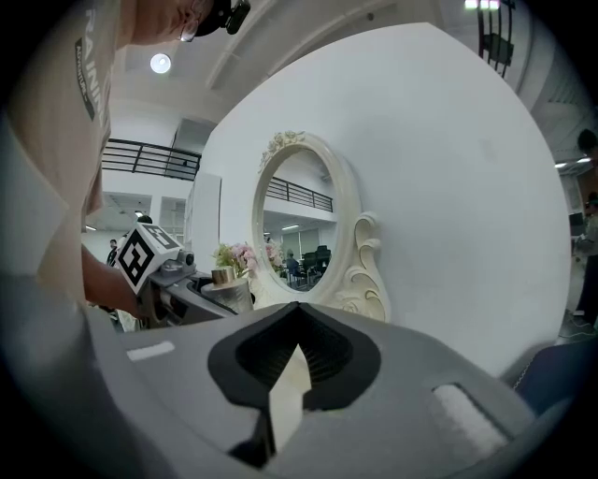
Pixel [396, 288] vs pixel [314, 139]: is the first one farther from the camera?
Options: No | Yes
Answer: No
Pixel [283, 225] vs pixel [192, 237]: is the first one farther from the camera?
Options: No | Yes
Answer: No
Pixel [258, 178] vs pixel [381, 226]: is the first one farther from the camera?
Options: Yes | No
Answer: Yes
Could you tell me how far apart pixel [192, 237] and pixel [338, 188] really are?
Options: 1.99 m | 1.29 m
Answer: 1.29 m
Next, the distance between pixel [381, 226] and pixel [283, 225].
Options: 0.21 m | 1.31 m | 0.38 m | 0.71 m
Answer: 0.38 m
